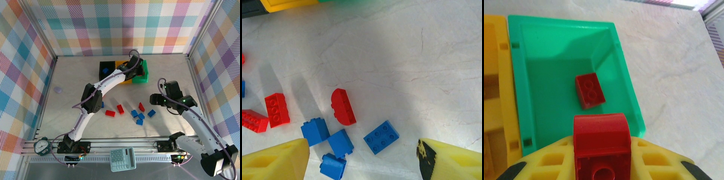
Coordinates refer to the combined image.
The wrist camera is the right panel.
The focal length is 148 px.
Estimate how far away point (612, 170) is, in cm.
7.8
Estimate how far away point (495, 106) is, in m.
0.154
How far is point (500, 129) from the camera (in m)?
0.157
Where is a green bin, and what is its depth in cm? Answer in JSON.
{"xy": [628, 93], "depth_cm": 16.8}
